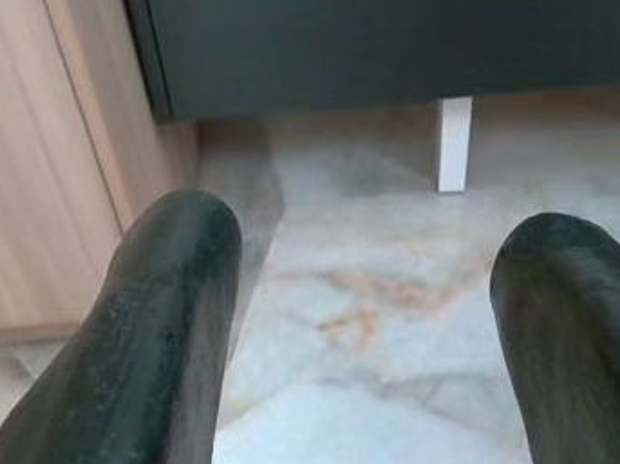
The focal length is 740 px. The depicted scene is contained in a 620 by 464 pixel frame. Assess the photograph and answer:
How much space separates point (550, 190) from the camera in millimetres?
1025

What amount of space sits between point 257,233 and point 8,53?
488 millimetres

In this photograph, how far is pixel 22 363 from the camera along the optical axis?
2.813 feet

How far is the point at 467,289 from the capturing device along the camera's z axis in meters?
0.90

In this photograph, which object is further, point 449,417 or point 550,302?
point 449,417

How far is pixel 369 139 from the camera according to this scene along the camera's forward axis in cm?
114.0

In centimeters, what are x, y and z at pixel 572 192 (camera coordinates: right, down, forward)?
(36.3, -5.5, 101.9)

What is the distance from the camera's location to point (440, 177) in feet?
3.33

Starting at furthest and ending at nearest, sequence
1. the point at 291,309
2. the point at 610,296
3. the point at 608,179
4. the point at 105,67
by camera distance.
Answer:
the point at 608,179 → the point at 291,309 → the point at 105,67 → the point at 610,296

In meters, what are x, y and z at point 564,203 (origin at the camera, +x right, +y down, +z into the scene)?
(0.348, -0.039, 1.005)

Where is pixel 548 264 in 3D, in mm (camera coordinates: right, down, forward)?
(29, 4, 89)

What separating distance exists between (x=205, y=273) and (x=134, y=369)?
0.066 ft

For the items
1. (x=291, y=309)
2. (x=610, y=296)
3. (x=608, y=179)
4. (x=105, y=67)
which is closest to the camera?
(x=610, y=296)

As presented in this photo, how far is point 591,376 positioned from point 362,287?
84.6 cm

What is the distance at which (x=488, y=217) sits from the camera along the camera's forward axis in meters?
0.99

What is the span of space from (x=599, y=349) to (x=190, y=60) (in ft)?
2.40

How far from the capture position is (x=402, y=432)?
0.77 metres

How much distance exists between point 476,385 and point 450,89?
326 mm

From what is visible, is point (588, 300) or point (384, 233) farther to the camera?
point (384, 233)

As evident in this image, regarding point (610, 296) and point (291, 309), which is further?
point (291, 309)

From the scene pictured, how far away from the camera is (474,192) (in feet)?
3.39

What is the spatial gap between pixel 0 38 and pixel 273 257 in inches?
19.21

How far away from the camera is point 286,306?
35.65 inches
